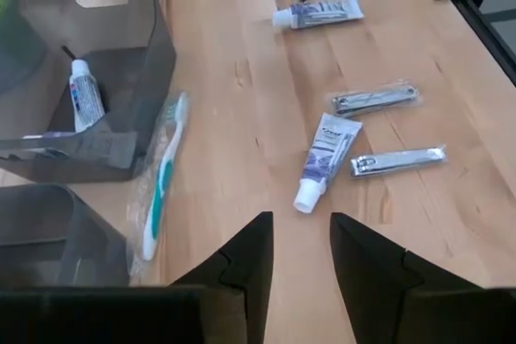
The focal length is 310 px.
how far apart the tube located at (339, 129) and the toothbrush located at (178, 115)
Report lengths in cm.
15.4
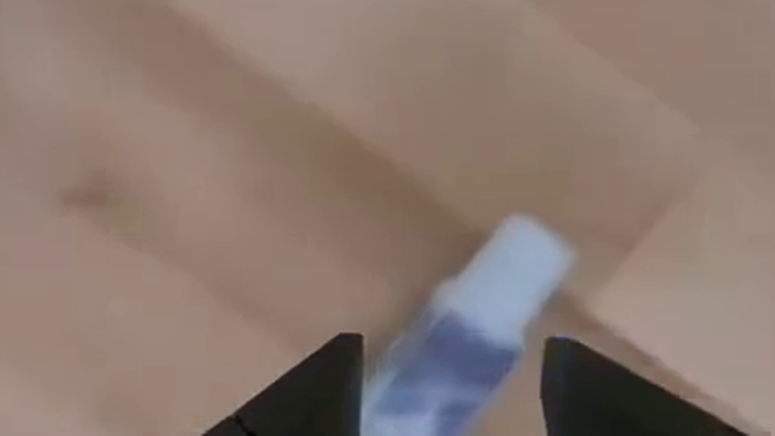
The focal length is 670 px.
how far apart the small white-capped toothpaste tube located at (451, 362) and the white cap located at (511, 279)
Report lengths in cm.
2.0
